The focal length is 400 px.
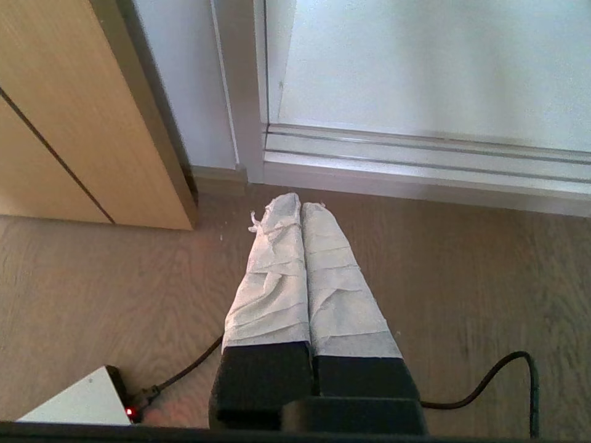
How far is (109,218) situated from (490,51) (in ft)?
2.776

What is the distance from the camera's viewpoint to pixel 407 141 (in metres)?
0.792

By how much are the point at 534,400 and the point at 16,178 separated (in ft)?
2.856

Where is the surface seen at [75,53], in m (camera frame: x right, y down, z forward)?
(-0.195, -0.150, 0.339)

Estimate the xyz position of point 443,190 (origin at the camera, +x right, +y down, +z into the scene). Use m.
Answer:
(0.276, -0.059, 0.788)

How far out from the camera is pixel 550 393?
67.7 centimetres

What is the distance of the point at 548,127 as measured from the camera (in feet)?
2.680

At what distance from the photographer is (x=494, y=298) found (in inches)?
29.11

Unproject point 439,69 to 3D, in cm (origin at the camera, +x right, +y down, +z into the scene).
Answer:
(29.4, -31.6, 86.6)

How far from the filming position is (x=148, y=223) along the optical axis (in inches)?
27.69

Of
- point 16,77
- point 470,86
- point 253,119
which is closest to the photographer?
point 16,77

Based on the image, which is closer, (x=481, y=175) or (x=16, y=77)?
(x=16, y=77)

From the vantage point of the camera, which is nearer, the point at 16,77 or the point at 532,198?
the point at 16,77

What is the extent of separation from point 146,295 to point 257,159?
1.036 feet

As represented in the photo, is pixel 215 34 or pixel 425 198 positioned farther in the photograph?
pixel 425 198

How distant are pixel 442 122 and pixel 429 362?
448 mm

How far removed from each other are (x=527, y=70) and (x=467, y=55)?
0.121m

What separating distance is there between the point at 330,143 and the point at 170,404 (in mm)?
540

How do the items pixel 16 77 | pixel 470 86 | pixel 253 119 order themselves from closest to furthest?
pixel 16 77, pixel 253 119, pixel 470 86

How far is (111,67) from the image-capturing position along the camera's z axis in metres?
0.354

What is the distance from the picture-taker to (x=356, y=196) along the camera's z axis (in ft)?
2.652

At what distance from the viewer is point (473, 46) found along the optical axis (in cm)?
89.6

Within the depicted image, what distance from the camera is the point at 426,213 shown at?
0.803 metres
